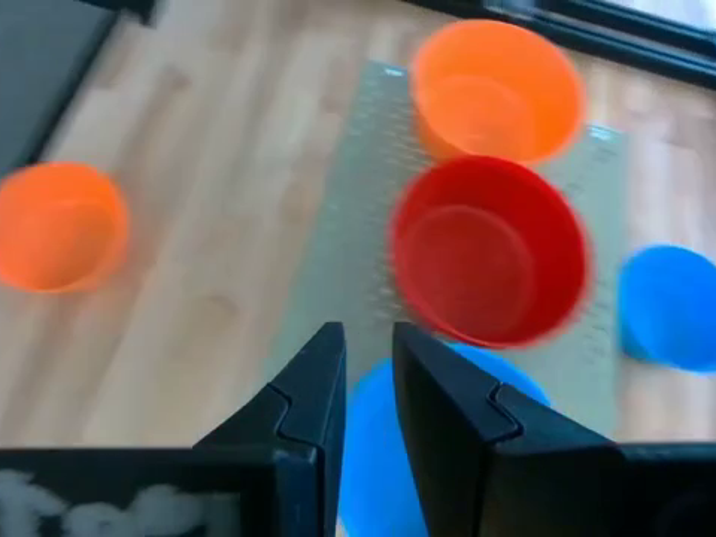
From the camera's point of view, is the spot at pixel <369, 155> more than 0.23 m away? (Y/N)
Y.
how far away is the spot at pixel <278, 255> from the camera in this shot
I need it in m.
0.457 m.
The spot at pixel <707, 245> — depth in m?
0.539 m.
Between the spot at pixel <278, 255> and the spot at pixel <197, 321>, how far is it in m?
0.095 m.
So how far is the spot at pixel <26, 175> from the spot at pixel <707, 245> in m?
0.677 m.
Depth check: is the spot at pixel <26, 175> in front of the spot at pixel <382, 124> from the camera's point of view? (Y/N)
Y.
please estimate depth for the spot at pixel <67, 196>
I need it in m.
0.430 m.
